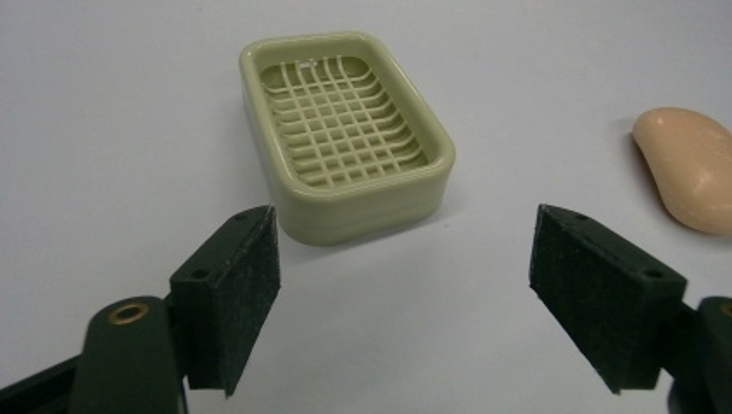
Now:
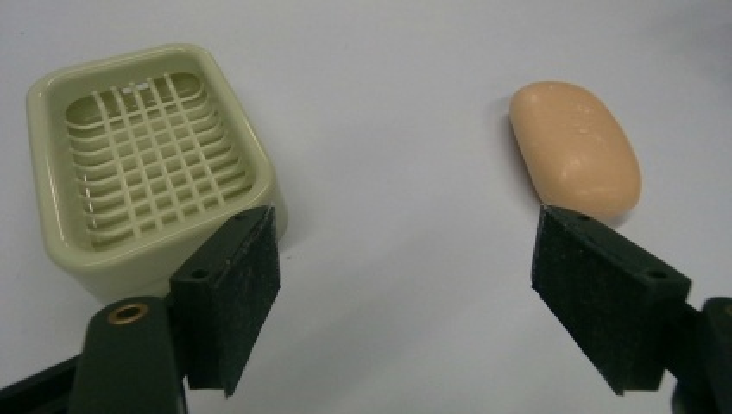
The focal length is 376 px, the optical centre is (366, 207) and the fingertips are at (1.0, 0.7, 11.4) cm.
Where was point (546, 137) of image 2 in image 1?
[680, 154]
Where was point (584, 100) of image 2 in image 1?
[714, 128]
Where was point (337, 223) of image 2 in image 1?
[485, 204]
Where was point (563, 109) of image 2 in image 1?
[694, 133]
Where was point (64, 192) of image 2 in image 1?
[278, 136]
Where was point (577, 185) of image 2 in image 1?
[711, 200]
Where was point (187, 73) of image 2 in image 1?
[356, 57]
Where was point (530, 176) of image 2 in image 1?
[658, 189]
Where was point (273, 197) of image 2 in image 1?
[451, 168]
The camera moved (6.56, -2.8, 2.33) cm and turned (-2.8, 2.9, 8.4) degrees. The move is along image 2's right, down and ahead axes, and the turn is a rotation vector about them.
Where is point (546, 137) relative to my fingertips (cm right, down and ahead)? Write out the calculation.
In image 1: (680, 154)
Lens distortion: small
Corrected for the turn = (680, 154) rotated by (2.8, -2.9, -8.4) degrees = (640, 95)
Parallax in x = 640 − 546 = 94 px
Pixels from centre = 640 − 366 = 274 px
Depth = (focal length × move right − pixels from centre × move ahead) ÷ parallax = (376 × 6.56 − 274 × 2.33) ÷ 94 = (2466.56 − 638.42) ÷ 94 = 1828.14 ÷ 94 = 19.4 cm
Right of the camera = (x − centre x) × depth ÷ focal length = (546 − 366) × 19.4 ÷ 376 = 9.3 cm
Down from the camera = (y − centre y) × depth ÷ focal length = (137 − 207) × 19.4 ÷ 376 = -3.6 cm
From the fingertips = (right, down, depth) − fingertips = (9.3, -3.6, 19.4) − (1.0, 0.7, 11.4) = (8.3, -4.3, 8.0) cm
Is that point where the fingertips would close? no
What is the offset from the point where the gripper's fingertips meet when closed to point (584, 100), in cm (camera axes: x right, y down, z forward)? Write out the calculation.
In image 1: (714, 128)
Lens distortion: small
Corrected for the turn = (714, 128) rotated by (2.8, -2.9, -8.4) degrees = (669, 65)
Parallax in x = 669 − 584 = 85 px
Pixels from centre = 669 − 366 = 303 px
Depth = (focal length × move right − pixels from centre × move ahead) ÷ parallax = (376 × 6.56 − 303 × 2.33) ÷ 85 = (2466.56 − 705.99) ÷ 85 = 1760.57 ÷ 85 = 20.7 cm
Right of the camera = (x − centre x) × depth ÷ focal length = (584 − 366) × 20.7 ÷ 376 = 12.0 cm
Down from the camera = (y − centre y) × depth ÷ focal length = (100 − 207) × 20.7 ÷ 376 = -5.9 cm
From the fingertips = (right, down, depth) − fingertips = (12.0, -5.9, 20.7) − (1.0, 0.7, 11.4) = (11.0, -6.6, 9.3) cm
Is that point where the fingertips would close? no
